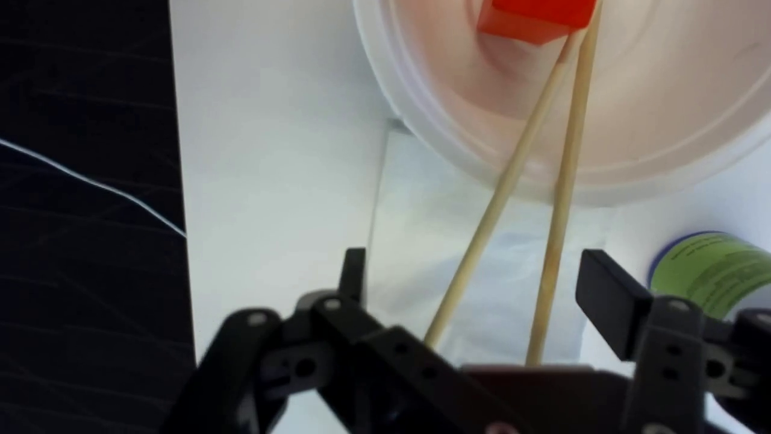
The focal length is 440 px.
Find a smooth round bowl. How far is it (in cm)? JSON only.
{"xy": [678, 119], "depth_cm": 16.8}
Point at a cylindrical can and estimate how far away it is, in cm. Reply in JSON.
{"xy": [711, 269], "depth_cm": 18.7}
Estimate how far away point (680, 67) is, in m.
0.179
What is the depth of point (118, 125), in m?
1.001
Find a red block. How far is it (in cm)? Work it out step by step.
Pixel: (533, 22)
Edge pixels: (478, 22), (589, 22)
Span in the image = 589 - 478 = 111 px
True span ≈ 4.2 cm
Depth = focal length · true span / span in the image = 440 · 4.2 / 111 = 16.6 cm
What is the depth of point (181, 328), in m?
1.173
